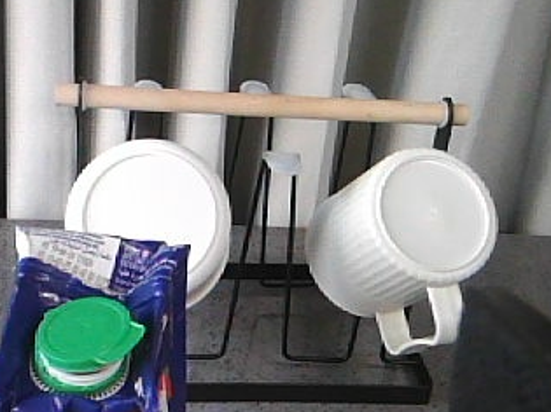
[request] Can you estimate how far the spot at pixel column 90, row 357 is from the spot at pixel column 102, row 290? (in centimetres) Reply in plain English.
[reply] distance from the spot at pixel column 102, row 290 to the spot at pixel column 90, row 357 is roughly 3.4 centimetres
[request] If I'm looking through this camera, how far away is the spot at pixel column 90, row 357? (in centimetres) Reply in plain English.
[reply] The spot at pixel column 90, row 357 sits 27.1 centimetres from the camera.
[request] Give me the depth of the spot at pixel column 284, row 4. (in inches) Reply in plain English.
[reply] The spot at pixel column 284, row 4 has a depth from the camera of 24.9 inches.
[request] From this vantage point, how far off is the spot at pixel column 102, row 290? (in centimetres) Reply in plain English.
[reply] The spot at pixel column 102, row 290 is at a depth of 30.0 centimetres.
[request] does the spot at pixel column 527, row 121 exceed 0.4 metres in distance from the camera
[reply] yes
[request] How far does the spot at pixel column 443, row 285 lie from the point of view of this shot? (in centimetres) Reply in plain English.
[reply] In this image, the depth of the spot at pixel column 443, row 285 is roughly 46.5 centimetres.
